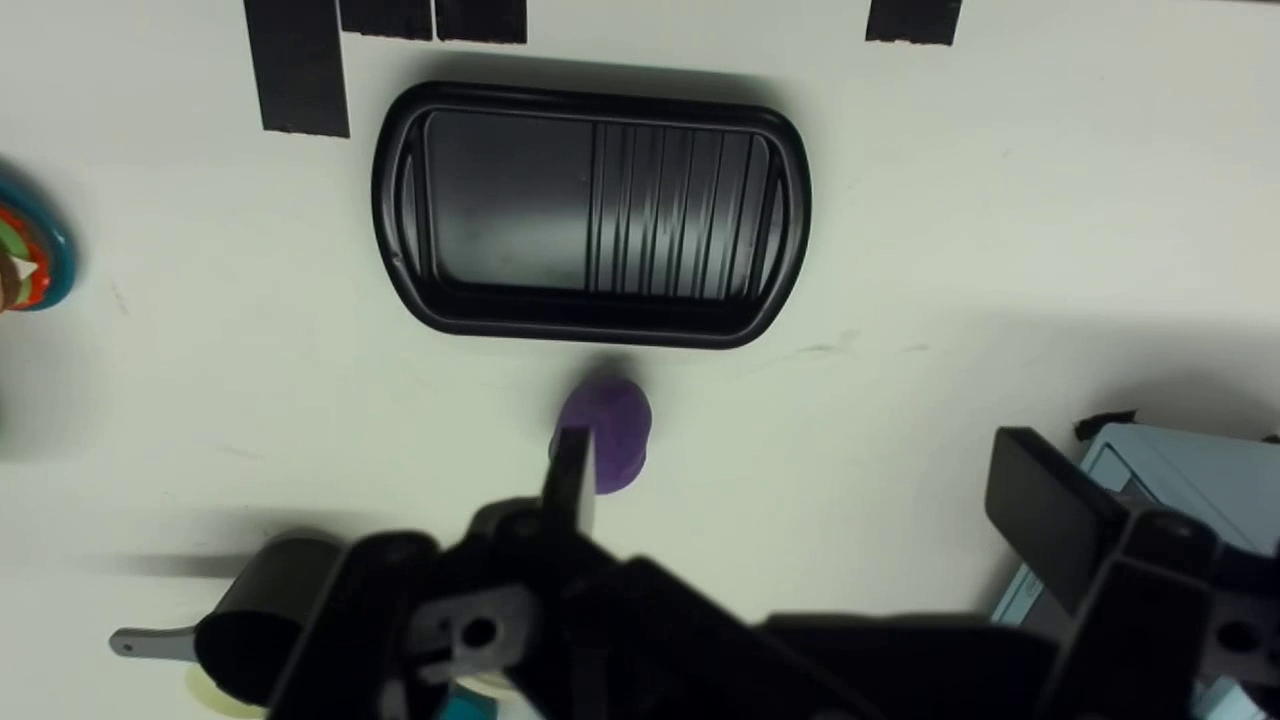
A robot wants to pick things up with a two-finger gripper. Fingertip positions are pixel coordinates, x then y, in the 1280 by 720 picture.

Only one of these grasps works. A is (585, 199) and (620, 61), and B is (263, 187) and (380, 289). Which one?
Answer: A

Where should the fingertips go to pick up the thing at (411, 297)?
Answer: [[596, 200], [603, 71]]

